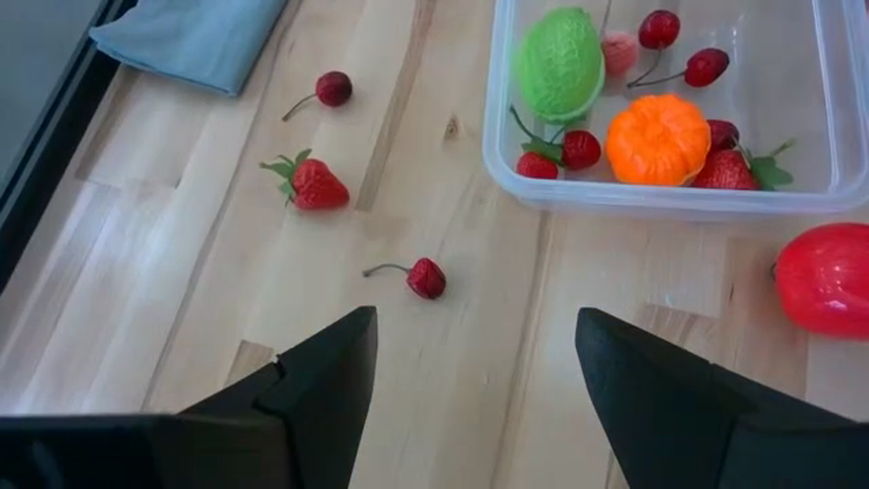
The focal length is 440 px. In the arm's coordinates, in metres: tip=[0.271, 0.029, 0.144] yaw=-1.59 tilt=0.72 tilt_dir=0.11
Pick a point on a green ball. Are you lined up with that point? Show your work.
Green ball: pixel (560, 55)
Where the gripper would land if it went straight down: (488, 376)
Offset right in the picture ≈ 0.048 m
Offset up in the picture ≈ 0.165 m
Picture right, in the arm's axes = (cos(yaw), sin(yaw)) = (cos(-1.59), sin(-1.59)) = (-0.019, -1.000)
Picture up, in the arm's axes = (-sin(yaw), cos(yaw)) = (1.000, -0.019)
Move = offset right · picture right + offset up · picture up = 0.048 · (-0.019, -1.000) + 0.165 · (1.000, -0.019) = (0.164, -0.051) m
Target = tip + move = (0.271, 0.029) + (0.164, -0.051) = (0.435, -0.022) m
Distance to move = √(0.164² + (-0.051)²) = 0.172 m
Lined up (within 0.02 m)? 0.172 ≥ 0.02, so no
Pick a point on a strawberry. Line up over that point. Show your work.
Strawberry: pixel (315, 190)
Where the gripper would land if it went straight down: (488, 376)
Offset right in the picture ≈ -0.099 m
Offset up in the picture ≈ 0.108 m
Picture right, in the arm's axes = (cos(yaw), sin(yaw)) = (cos(-1.59), sin(-1.59)) = (-0.019, -1.000)
Picture up, in the arm's axes = (-sin(yaw), cos(yaw)) = (1.000, -0.019)
Move = offset right · picture right + offset up · picture up = -0.099 · (-0.019, -1.000) + 0.108 · (1.000, -0.019) = (0.110, 0.097) m
Target = tip + move = (0.271, 0.029) + (0.110, 0.097) = (0.381, 0.126) m
Distance to move = √(0.110² + 0.097²) = 0.147 m
Lined up already (within 0.02 m)? 0.147 ≥ 0.02, so no
